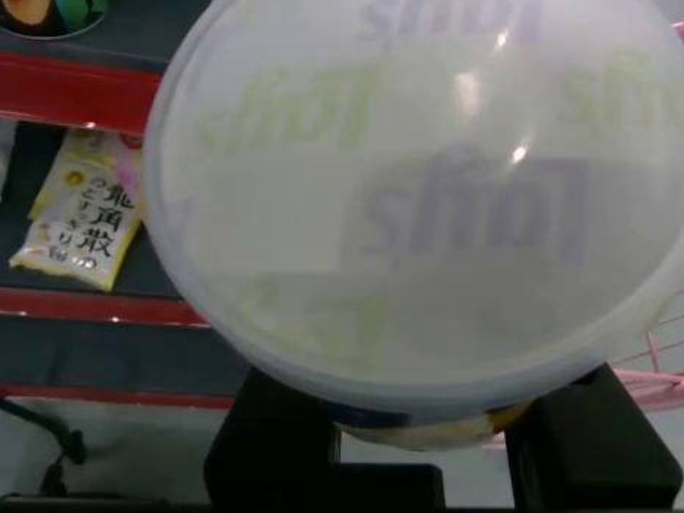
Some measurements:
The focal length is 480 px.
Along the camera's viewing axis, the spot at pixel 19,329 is 102.0 cm out.
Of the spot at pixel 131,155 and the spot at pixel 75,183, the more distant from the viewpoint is the spot at pixel 75,183.
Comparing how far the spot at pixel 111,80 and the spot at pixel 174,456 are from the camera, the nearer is the spot at pixel 111,80.
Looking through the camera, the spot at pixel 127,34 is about 30.6 cm away.
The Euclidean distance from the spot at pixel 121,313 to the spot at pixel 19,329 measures 48.7 cm.
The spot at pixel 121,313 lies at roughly 68.6 cm from the camera.
